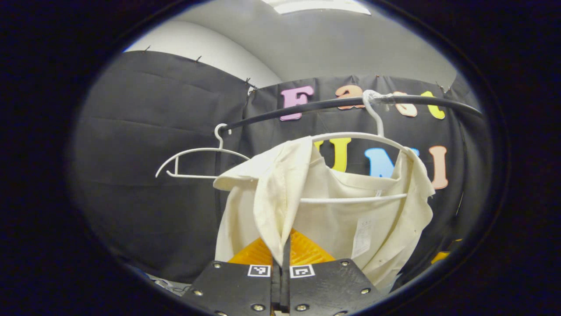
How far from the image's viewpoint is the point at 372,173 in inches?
26.79

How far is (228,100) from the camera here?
3.639ft

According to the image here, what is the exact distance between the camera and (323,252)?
0.090 meters

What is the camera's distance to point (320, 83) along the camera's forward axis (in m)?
0.972

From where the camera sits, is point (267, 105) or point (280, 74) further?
point (280, 74)

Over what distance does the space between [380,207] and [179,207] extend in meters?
1.054

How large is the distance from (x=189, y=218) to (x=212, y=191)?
29.9 centimetres

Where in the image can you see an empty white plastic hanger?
(201, 149)

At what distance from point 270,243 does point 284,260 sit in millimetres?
21

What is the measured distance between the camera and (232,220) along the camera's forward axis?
0.148 meters

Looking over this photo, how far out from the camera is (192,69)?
0.784 m

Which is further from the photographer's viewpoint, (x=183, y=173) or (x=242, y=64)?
(x=242, y=64)

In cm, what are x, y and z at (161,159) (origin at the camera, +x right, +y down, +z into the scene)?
(-73.7, -0.5, 64.6)

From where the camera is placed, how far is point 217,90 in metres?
1.018

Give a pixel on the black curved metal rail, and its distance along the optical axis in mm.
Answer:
(307, 107), 264 mm

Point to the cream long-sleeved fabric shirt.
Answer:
[333, 210]

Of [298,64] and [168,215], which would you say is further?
[298,64]

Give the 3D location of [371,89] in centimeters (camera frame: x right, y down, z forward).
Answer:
(67.3, -58.8, 74.2)

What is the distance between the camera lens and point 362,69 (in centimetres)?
161.2

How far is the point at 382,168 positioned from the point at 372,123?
1.123 feet
